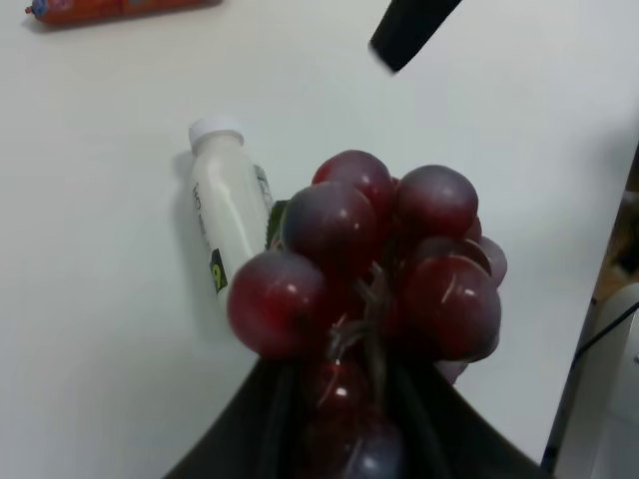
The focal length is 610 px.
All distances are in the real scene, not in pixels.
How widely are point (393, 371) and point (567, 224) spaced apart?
0.437 m

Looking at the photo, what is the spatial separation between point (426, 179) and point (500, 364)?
0.362 meters

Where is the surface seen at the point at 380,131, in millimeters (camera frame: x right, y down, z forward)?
(49, -93, 512)

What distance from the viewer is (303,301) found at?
0.323 ft

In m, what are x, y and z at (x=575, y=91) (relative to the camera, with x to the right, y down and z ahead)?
(0.221, -0.132, 0.538)

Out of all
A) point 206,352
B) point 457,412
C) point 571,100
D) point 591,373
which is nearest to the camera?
point 457,412

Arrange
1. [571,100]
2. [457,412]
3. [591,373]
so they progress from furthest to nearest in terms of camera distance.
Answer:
1. [591,373]
2. [571,100]
3. [457,412]

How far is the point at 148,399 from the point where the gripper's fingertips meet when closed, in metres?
0.340

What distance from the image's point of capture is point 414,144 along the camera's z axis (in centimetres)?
51.0

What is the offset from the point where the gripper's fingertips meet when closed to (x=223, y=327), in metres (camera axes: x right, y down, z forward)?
(-0.077, 0.036, 0.327)

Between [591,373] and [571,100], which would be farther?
[591,373]

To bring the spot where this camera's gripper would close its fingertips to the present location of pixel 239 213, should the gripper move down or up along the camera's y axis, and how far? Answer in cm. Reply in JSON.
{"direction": "up", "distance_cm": 4.8}

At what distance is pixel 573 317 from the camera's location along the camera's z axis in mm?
468

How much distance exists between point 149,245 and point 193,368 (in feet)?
0.329

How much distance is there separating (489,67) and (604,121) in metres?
0.108

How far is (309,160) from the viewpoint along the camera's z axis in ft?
1.636

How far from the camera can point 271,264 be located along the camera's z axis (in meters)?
0.103

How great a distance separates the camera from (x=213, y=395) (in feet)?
1.409

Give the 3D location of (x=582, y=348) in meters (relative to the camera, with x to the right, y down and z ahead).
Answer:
(0.271, 0.112, 0.640)

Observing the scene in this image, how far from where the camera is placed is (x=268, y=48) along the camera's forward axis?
1.751 feet

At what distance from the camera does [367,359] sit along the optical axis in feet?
0.338

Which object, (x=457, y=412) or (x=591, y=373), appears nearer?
(x=457, y=412)

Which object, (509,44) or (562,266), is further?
(509,44)

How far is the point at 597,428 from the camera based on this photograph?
0.605m

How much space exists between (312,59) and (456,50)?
0.130 metres

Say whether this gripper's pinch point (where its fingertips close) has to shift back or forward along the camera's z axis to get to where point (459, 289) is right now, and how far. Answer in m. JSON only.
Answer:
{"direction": "back", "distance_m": 0.020}

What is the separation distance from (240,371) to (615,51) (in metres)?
0.435
